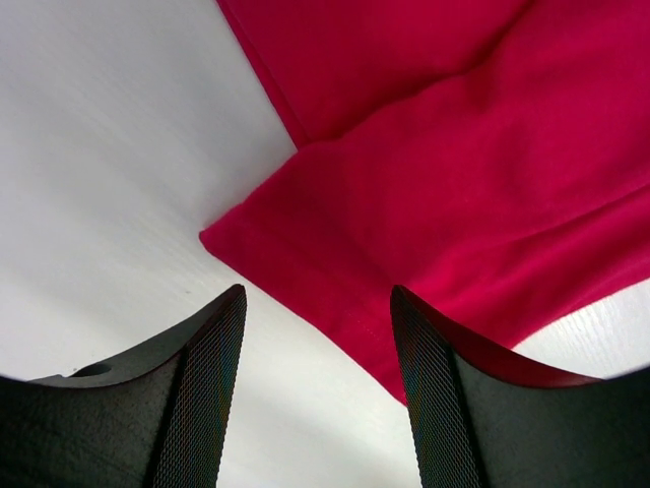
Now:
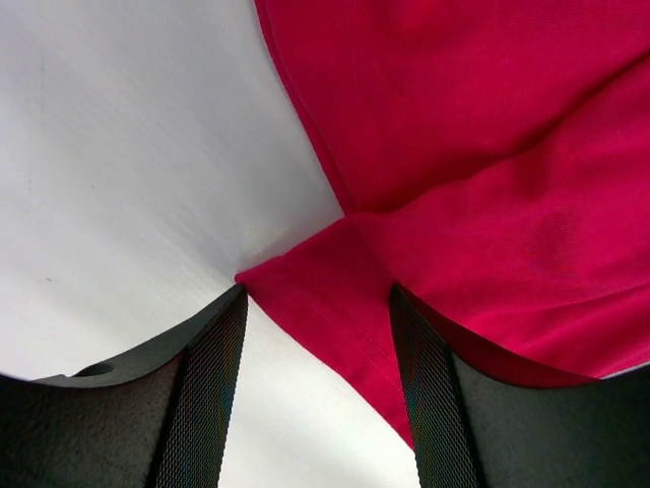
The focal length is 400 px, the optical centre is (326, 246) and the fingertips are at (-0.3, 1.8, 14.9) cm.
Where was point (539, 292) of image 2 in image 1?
[506, 221]
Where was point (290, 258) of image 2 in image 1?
[252, 205]
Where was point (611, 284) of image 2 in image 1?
[576, 206]
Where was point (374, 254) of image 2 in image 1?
[333, 191]
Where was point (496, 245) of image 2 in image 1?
[455, 173]
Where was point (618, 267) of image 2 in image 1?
[580, 187]
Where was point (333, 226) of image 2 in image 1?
[288, 163]
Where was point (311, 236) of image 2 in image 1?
[266, 176]
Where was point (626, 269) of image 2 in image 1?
[589, 188]
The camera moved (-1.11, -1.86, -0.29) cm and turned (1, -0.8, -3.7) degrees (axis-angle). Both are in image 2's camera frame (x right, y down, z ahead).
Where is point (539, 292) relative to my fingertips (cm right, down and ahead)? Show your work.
Same point in image 1: (506, 221)
Lens distortion: small
Without the rotation = (506, 221) rotated by (-1, 0.8, 3.7) degrees = (514, 240)
Parallax in y = 240 - 292 = -52 px
Pixels from centre = 240 - 246 = -6 px
Depth = (focal length * move down - pixels from centre * move ahead) / parallax = (400 * (-1.86) - (-6) * (-0.29)) / (-52) = (-744 - 1.74) / (-52) = -745.74 / (-52) = 14.3 cm
Right of the camera = (x - centre x) * depth / focal length = (539 - 326) * 14.3 / 400 = 7.6 cm
Down from the camera = (y - centre y) * depth / focal length = (292 - 246) * 14.3 / 400 = 1.6 cm
From the fingertips = (right, down, depth) - fingertips = (7.6, 1.6, 14.3) - (-0.3, 1.8, 14.9) = (7.9, -0.2, -0.6) cm
Is that point where the fingertips would close? no
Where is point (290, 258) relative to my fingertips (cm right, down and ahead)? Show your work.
Same point in image 1: (252, 205)
Lens distortion: small
Without the rotation = (252, 205) rotated by (-1, 0.8, 3.7) degrees = (260, 208)
Parallax in y = 208 - 258 = -50 px
Pixels from centre = 208 - 246 = -38 px
Depth = (focal length * move down - pixels from centre * move ahead) / parallax = (400 * (-1.86) - (-38) * (-0.29)) / (-50) = (-744 - 11.02) / (-50) = -755.02 / (-50) = 15.1 cm
Right of the camera = (x - centre x) * depth / focal length = (290 - 326) * 15.1 / 400 = -1.4 cm
Down from the camera = (y - centre y) * depth / focal length = (258 - 246) * 15.1 / 400 = 0.5 cm
From the fingertips = (right, down, depth) - fingertips = (-1.4, 0.5, 15.1) - (-0.3, 1.8, 14.9) = (-1.1, -1.3, 0.2) cm
Is that point where the fingertips would close? maybe
